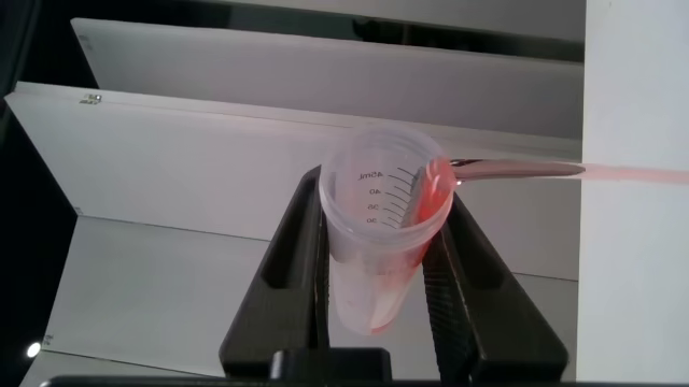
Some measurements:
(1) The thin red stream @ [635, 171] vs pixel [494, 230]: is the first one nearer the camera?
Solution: Yes.
